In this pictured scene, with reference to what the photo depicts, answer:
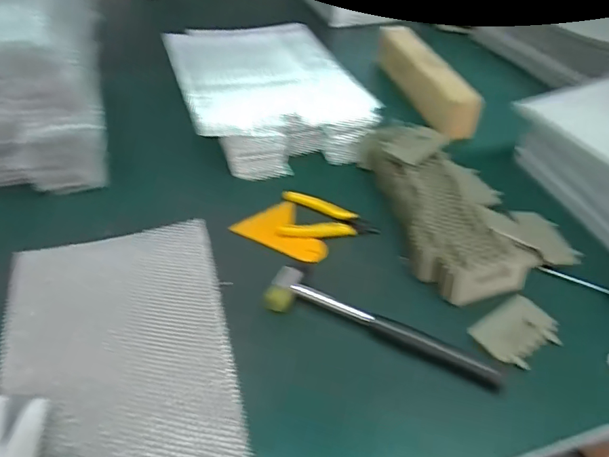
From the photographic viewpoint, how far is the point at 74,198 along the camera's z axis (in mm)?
724

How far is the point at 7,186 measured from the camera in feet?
2.035

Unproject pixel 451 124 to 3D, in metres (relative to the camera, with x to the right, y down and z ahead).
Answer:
(0.223, -0.158, 0.741)

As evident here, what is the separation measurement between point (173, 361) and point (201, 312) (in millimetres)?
56

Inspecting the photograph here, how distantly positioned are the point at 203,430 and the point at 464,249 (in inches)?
12.16

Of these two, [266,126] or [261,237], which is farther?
[266,126]

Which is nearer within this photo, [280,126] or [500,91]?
[280,126]

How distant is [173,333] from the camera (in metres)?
0.479

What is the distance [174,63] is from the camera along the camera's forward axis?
28.94 inches

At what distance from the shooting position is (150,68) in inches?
41.43

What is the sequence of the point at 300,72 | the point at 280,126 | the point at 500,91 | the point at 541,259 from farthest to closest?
the point at 500,91
the point at 300,72
the point at 280,126
the point at 541,259

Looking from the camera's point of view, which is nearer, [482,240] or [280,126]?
[482,240]

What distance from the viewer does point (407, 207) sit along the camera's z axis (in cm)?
56.1

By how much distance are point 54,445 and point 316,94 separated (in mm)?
550

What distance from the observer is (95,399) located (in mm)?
430

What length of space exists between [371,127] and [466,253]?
25.1cm

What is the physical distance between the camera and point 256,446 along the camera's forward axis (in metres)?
0.514

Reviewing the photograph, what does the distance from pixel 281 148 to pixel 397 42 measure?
12.78 inches

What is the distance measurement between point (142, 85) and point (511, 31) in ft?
2.473

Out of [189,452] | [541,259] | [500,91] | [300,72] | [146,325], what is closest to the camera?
[189,452]

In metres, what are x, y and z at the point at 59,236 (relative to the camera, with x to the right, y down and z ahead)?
(-0.365, 0.013, 0.728)

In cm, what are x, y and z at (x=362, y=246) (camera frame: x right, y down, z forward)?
(6.8, 2.1, 57.2)

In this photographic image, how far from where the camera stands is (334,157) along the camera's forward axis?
2.248ft
